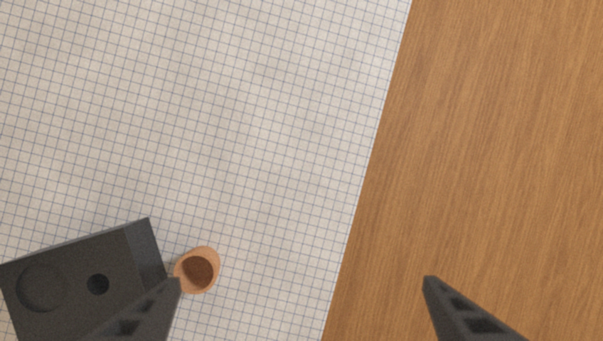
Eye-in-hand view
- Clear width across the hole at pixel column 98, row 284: 2.0 cm
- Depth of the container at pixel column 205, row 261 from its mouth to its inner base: 3.8 cm
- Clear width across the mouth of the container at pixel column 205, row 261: 3.5 cm
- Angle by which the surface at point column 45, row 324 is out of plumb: 90°
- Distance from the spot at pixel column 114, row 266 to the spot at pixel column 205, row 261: 9.5 cm
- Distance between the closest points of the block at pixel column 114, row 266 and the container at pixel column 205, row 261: 2.0 cm
